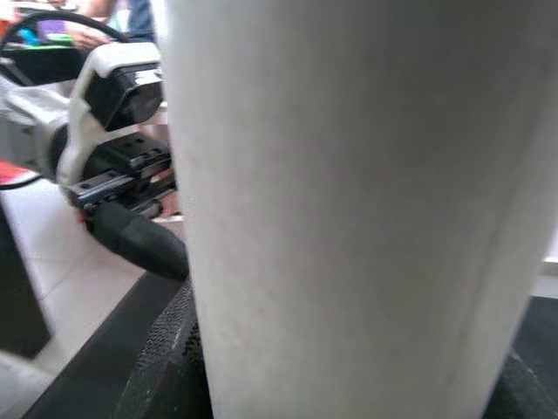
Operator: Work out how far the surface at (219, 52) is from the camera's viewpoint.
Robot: 4.3 centimetres
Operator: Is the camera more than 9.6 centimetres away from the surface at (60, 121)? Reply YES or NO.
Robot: YES
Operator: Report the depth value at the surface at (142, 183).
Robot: 21.5 centimetres
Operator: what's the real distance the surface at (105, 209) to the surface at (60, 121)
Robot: 7.7 centimetres
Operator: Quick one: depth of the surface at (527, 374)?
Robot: 6.6 centimetres
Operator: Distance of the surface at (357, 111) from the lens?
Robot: 4.1 centimetres
